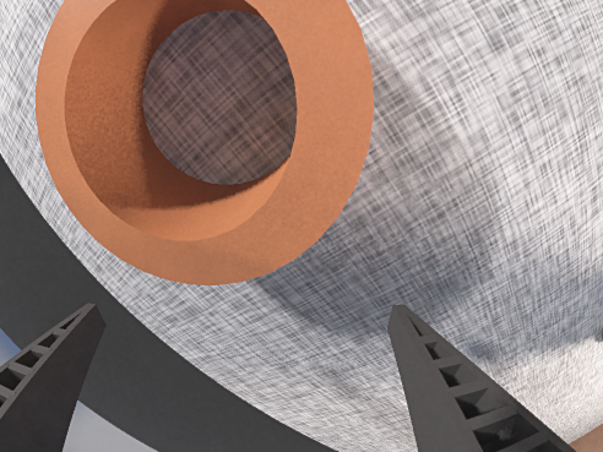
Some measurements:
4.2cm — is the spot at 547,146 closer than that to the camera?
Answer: no
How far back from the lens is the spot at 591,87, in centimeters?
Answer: Maybe 8.2cm.
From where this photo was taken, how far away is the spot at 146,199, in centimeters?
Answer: The spot at 146,199 sits about 10.0cm away.
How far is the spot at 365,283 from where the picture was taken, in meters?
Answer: 0.147m, roughly.
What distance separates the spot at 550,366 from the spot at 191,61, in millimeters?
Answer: It comes to 347mm.
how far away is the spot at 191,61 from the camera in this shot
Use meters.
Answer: It's roughly 0.103m from the lens.
